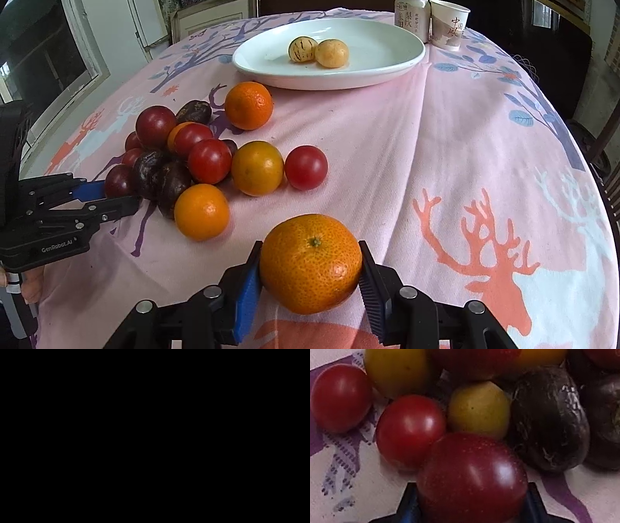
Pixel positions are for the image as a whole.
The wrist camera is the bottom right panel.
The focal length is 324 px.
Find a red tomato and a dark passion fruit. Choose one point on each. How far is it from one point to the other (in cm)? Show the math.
Red tomato: pixel (410, 431), depth: about 12.0 cm
Dark passion fruit: pixel (549, 418), depth: about 11.3 cm
Difference in the image plane: about 5.1 cm
Depth difference = 12.0 - 11.3 = 0.7 cm
Distance = sqrt(difference in the image plane^2 + depth difference^2) = sqrt(5.1^2 + 0.7^2) = 5.1 cm
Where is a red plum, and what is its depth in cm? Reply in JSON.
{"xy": [472, 486], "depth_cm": 9.9}
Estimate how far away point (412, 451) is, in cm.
12.0
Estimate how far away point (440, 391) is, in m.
0.156
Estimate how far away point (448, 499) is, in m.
0.100
